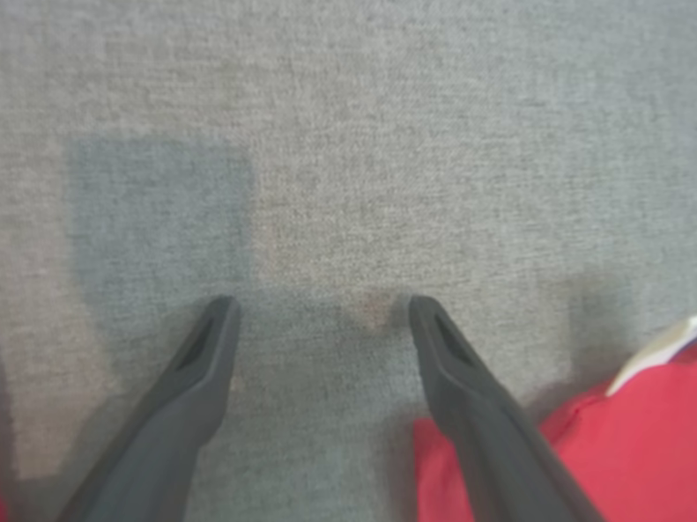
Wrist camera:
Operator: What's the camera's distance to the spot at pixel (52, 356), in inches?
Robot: Around 3.1 in
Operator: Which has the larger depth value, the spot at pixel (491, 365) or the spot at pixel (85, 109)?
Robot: The spot at pixel (491, 365)
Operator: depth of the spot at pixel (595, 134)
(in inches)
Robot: Around 4.9 in
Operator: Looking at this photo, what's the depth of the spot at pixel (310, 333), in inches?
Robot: Around 3.8 in
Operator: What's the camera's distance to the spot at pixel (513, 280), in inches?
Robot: Around 4.5 in
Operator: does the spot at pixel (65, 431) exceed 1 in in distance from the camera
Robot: Yes
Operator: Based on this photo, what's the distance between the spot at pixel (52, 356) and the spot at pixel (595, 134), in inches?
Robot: Around 5.6 in
